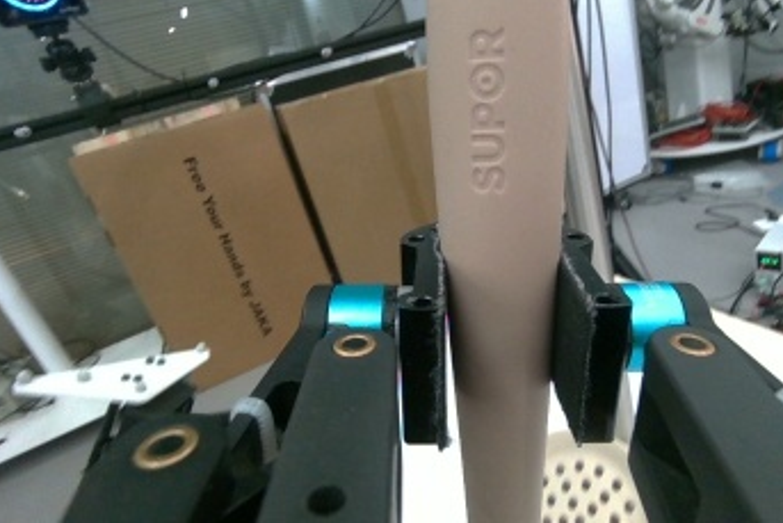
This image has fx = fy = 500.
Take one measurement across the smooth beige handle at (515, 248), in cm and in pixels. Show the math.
Real size: about 2.0 cm
Endpoints: (444, 248), (558, 248)
Size in the image = 558 - 444 = 114 px
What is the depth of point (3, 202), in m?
2.161
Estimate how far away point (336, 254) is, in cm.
194.9
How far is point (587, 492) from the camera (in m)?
0.301
